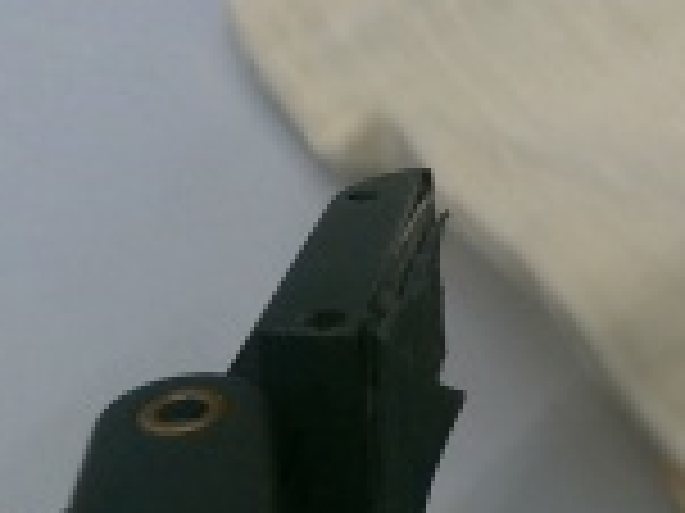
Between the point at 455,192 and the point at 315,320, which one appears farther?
the point at 455,192

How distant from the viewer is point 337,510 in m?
0.08

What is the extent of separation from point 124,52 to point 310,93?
0.04m

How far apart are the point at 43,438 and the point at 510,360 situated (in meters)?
0.07

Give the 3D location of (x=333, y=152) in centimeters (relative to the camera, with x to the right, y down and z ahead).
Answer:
(-0.1, -1.9, 18.2)

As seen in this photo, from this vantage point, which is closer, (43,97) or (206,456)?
(206,456)

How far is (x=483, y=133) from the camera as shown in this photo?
17.7 cm

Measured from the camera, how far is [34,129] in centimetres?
19.6

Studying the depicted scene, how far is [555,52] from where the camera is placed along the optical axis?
0.18m

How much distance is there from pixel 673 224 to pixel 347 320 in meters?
0.10

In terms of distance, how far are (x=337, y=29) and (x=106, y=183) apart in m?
0.05

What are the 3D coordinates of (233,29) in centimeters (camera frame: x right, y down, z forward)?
(-2.0, -4.4, 20.0)

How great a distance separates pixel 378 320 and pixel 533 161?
0.10 metres

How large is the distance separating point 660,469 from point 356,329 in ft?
0.27

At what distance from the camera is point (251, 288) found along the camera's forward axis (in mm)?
171

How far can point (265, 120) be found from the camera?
0.616 feet

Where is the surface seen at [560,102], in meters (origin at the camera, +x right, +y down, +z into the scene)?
(0.040, -0.028, 0.178)

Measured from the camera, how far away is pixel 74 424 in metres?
0.17

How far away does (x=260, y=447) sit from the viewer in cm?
7.5

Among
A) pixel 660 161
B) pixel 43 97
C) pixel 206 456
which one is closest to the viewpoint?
pixel 206 456

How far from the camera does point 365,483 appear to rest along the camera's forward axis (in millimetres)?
83

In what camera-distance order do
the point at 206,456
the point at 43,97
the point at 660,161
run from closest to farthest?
the point at 206,456 → the point at 660,161 → the point at 43,97

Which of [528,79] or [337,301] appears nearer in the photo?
[337,301]
